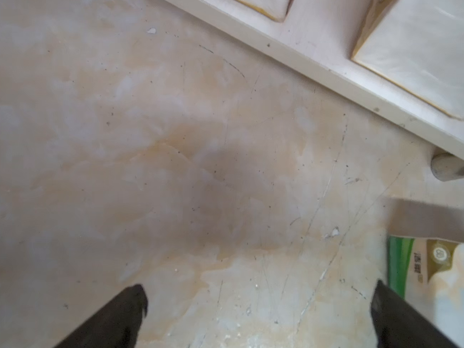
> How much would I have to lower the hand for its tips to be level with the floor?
3.5 inches
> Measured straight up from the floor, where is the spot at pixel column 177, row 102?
0.0 inches
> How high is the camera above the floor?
7.5 inches
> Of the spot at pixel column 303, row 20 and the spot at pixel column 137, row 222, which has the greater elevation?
the spot at pixel column 303, row 20
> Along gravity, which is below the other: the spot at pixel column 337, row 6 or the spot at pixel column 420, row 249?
the spot at pixel column 420, row 249
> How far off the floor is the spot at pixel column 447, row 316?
1.9 inches
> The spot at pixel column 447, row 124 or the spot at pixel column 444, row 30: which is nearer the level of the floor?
the spot at pixel column 447, row 124
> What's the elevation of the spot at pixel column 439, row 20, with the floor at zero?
4.4 inches
